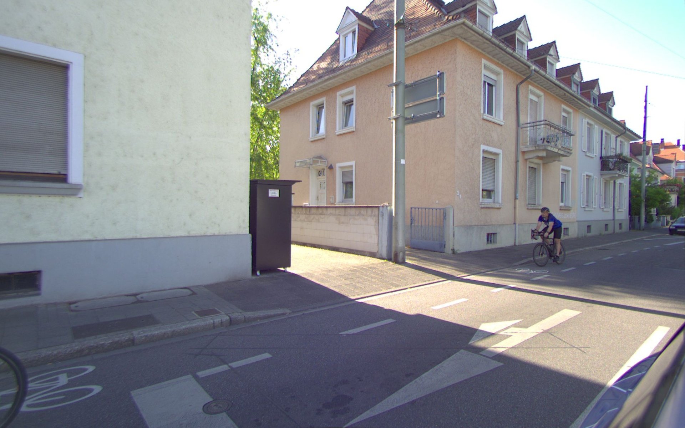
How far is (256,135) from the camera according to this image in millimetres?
29517

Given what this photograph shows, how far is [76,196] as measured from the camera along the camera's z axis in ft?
17.7

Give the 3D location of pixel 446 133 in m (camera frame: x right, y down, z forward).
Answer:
(3.81, -2.56, 12.38)

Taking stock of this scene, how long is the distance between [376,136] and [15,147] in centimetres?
1189

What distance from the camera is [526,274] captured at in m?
8.56

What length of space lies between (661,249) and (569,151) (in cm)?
526

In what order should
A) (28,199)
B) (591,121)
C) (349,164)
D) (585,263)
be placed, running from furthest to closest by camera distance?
(591,121)
(349,164)
(585,263)
(28,199)

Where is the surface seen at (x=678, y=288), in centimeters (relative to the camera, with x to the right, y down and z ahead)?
(695, 153, 722)

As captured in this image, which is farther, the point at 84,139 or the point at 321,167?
the point at 321,167

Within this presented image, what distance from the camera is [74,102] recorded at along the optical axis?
17.6ft

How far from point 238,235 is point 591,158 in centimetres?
2321

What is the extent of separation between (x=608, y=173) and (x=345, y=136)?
749 inches

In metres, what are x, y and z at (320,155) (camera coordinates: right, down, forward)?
(-0.88, -2.62, 17.71)

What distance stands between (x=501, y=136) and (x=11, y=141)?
14.5 meters

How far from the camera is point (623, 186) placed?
2752 cm

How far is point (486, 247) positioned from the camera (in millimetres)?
13340

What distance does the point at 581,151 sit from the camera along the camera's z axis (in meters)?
20.4

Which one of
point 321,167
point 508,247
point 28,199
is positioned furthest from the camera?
point 321,167

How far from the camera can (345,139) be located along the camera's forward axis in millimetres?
16464

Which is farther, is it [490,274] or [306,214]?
[306,214]

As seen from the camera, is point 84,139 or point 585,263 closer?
point 84,139

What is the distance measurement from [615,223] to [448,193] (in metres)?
20.5

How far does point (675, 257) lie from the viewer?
476 inches
